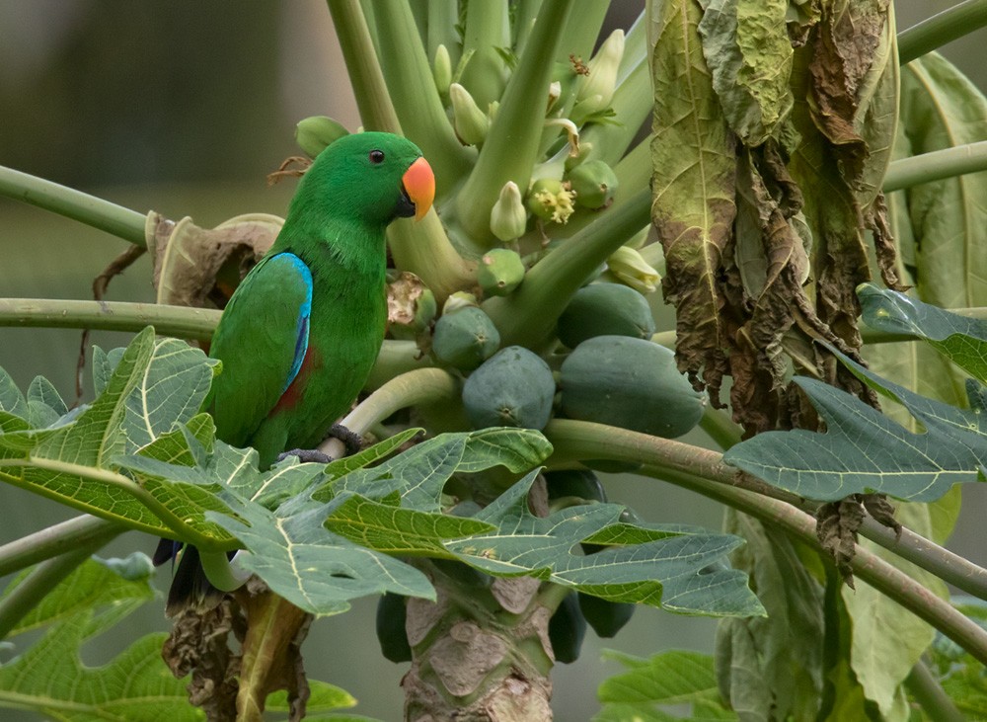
What distance separates the surface at <416, 522> from the camera, in millimetres? A rough figure will do. Number only.
863
Find the distance between the green papaya fruit @ <629, 387> and the camera. I need it in millimetres. A rough figure will do. Number only.
1193
How far would I have to move to get from the thick green stalk @ <564, 275> to the green papaya fruit @ <629, 387> in a straight line, in millimetres? A rough figure will do. Number only.
89
Estimate the distance between the camera and the cluster of papaya fruit @ <581, 361>. I need it in millimetres. A rough figure will do. Number only.
1209
Is the camera more than 2000mm away from the surface at <596, 351>?
nope
